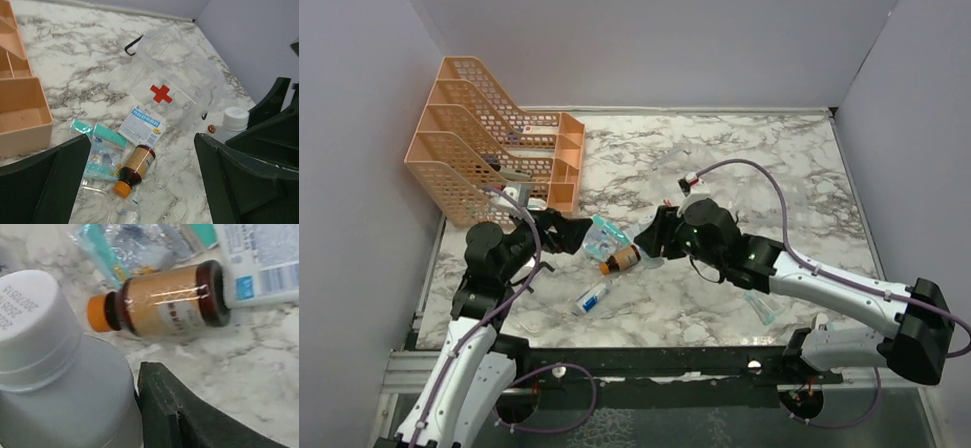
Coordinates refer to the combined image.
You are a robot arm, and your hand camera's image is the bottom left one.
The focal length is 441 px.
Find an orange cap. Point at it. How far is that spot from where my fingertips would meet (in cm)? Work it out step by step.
Where the fingertips would meet: pixel (70, 370), depth: about 14.9 cm
Orange cap: pixel (97, 313), depth: about 32.2 cm
Ahead = object depth - fingertip depth = 32.2 - 14.9 = 17.3 cm
Right of the fingertips: about 1.2 cm
Down from the fingertips: about -2.0 cm
Straight-line distance = sqrt(ahead^2 + right^2 + down^2) = sqrt(17.3^2 + 1.2^2 + (-2.0)^2) = 17.5 cm
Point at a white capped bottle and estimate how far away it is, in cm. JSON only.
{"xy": [49, 381], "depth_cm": 11.4}
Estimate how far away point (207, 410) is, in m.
0.10
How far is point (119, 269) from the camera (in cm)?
33.5
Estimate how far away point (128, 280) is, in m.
0.31
